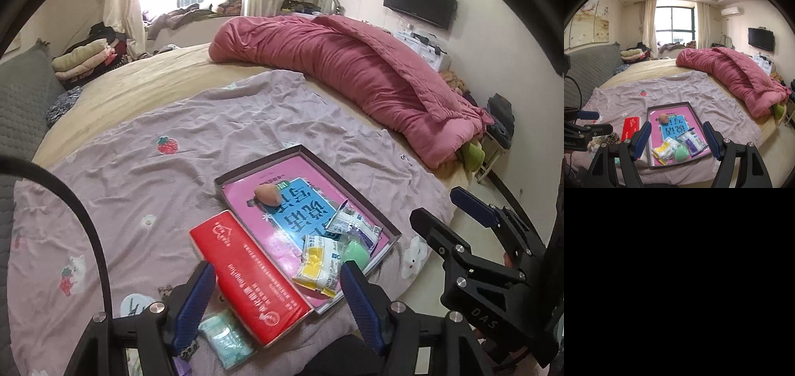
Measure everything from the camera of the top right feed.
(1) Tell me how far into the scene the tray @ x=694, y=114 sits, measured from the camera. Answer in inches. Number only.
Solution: 16.4
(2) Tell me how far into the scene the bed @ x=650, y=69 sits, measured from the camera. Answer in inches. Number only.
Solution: 45.4
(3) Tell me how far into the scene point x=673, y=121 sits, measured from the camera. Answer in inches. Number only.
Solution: 16.0
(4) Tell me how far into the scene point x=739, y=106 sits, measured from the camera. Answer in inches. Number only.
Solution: 18.4
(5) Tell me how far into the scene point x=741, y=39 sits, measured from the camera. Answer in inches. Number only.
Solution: 66.3
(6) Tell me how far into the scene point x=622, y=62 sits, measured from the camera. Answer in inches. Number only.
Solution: 62.9
